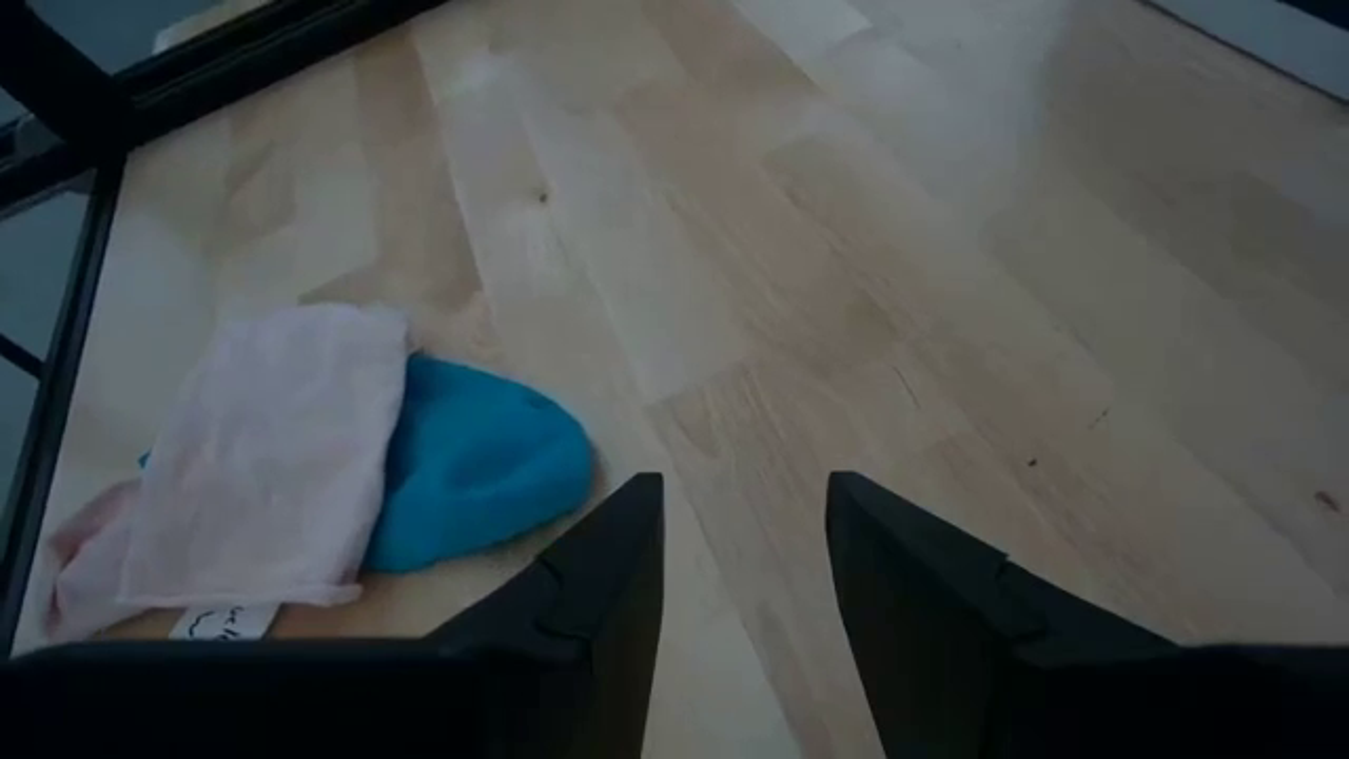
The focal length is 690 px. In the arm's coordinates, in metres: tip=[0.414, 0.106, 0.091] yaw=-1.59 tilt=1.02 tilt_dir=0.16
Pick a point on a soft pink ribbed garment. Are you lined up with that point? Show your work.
Soft pink ribbed garment: pixel (266, 464)
Spot straight below the gripper: (818, 662)
Offset right in the picture ≈ -0.177 m
Offset up in the picture ≈ 0.066 m
Picture right, in the arm's axes = (cos(yaw), sin(yaw)) = (cos(-1.59), sin(-1.59)) = (-0.019, -1.000)
Picture up, in the arm's axes = (-sin(yaw), cos(yaw)) = (1.000, -0.019)
Move = offset right × picture right + offset up × picture up = -0.177 × (-0.019, -1.000) + 0.066 × (1.000, -0.019) = (0.069, 0.176) m
New position = tip + move = (0.414, 0.106) + (0.069, 0.176) = (0.483, 0.282) m
Length of the move = √(0.069² + 0.176²) = 0.189 m
Lined up (within 0.02 m)? 0.189 ≥ 0.02, so no
